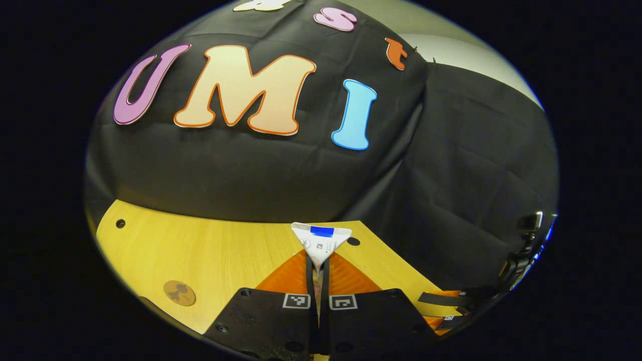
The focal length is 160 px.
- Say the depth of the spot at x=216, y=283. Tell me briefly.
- Close to 22.8 cm.
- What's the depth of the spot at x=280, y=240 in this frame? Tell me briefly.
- 46.0 cm or so.
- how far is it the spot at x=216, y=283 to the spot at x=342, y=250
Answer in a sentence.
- I'd say 38.8 cm.
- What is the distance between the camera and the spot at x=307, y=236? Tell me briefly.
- About 13.2 cm from the camera.
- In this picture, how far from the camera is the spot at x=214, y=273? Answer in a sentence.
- That's 25.2 cm.
